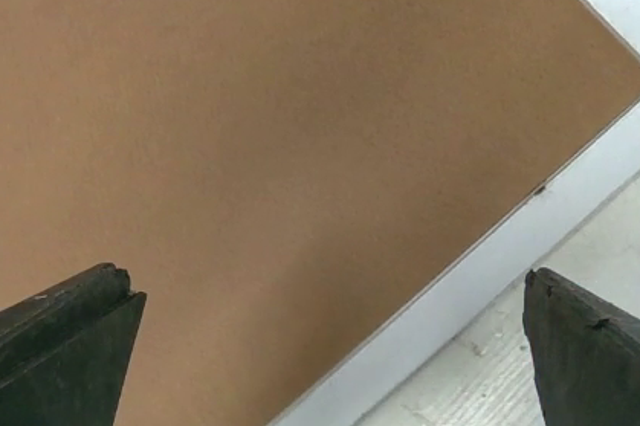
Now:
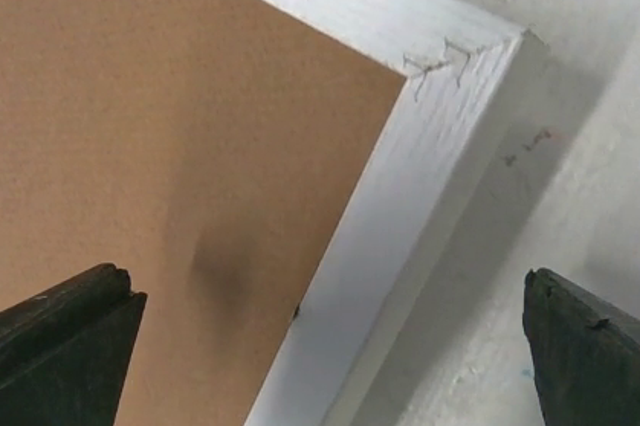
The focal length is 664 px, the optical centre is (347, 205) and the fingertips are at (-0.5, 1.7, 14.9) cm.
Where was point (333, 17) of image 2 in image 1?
[629, 29]
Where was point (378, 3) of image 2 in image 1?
out of view
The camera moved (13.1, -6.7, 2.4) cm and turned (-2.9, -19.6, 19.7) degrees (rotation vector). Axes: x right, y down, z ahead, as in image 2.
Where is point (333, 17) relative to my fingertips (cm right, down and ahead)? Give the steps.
Same point in image 1: (629, 29)
Lens distortion: small
Without the rotation = (629, 29) rotated by (2.9, 19.6, -19.7) degrees = (850, -203)
Parallax in x = 850 - 333 = 517 px
Pixels from centre = 850 - 347 = 503 px
Depth = (focal length * move right - pixels from centre * move ahead) / parallax = (664 * 13.1 - 503 * 2.4) / 517 = (8698.4 - 1207.2) / 517 = 7491.2 / 517 = 14.5 cm
Right of the camera = (x - centre x) * depth / focal length = (333 - 347) * 14.5 / 664 = -0.3 cm
Down from the camera = (y - centre y) * depth / focal length = (17 - 205) * 14.5 / 664 = -4.1 cm
From the fingertips = (right, down, depth) - fingertips = (-0.3, -4.1, 14.5) - (-0.5, 1.7, 14.9) = (0.2, -5.8, -0.4) cm
Between the fingers? no
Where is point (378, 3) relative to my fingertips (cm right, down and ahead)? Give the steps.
Same point in image 1: out of view, so can't triangulate
Depth: about 13.3 cm
Right of the camera = (x - centre x) * depth / focal length = (378 - 347) * 13.3 / 664 = 0.6 cm
Down from the camera = (y - centre y) * depth / focal length = (3 - 205) * 13.3 / 664 = -4.0 cm
From the fingertips = (right, down, depth) - fingertips = (0.6, -4.0, 13.3) - (-0.5, 1.7, 14.9) = (1.1, -5.7, -1.6) cm
Between the fingers? no
